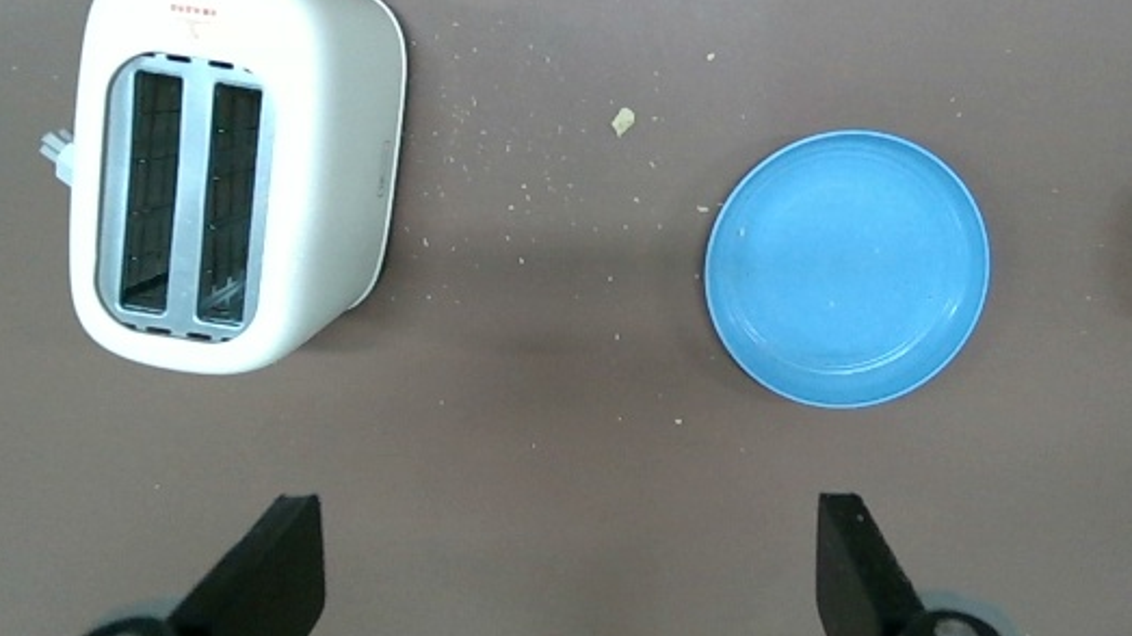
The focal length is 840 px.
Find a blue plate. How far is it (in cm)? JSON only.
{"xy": [847, 269], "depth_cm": 60.0}
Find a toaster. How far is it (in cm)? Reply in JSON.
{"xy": [228, 169], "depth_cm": 46.5}
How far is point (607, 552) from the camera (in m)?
0.640
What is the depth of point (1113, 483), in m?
0.629
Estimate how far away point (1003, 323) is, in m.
0.611
